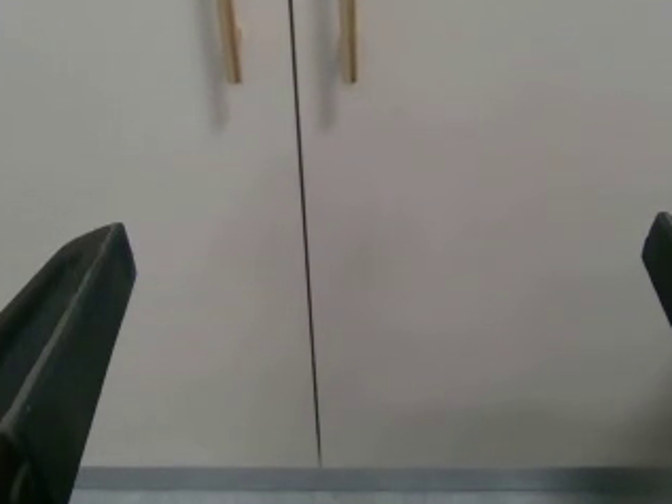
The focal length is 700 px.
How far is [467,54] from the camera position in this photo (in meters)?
0.447

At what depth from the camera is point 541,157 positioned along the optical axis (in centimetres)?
48.8

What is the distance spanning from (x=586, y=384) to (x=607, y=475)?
0.167 meters

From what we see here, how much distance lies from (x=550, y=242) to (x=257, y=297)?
0.774 feet

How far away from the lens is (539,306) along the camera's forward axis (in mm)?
566

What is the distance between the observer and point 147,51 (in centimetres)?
45.0

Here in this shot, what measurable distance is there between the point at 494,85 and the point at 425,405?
0.312 meters

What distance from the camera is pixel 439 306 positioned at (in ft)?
1.866

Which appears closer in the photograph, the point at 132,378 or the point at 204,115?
the point at 204,115

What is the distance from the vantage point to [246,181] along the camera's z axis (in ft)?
1.653

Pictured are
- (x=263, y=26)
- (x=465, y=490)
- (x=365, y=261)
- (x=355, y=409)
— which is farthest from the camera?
(x=465, y=490)

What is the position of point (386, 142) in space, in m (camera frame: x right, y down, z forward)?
(0.036, -0.076, 0.484)

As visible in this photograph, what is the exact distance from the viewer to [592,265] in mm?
543

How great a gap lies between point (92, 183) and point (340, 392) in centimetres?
28.5

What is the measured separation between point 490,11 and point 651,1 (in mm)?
99

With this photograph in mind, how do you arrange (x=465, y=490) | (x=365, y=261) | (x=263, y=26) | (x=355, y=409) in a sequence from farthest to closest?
(x=465, y=490), (x=355, y=409), (x=365, y=261), (x=263, y=26)

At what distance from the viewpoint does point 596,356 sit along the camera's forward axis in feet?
1.964

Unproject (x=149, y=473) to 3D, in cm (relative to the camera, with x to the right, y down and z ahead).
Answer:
(-20.2, 24.0, 74.3)

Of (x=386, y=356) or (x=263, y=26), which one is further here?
(x=386, y=356)

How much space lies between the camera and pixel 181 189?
1.667 feet

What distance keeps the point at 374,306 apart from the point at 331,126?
164mm

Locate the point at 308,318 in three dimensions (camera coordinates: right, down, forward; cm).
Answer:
(-2.3, 5.6, 57.9)
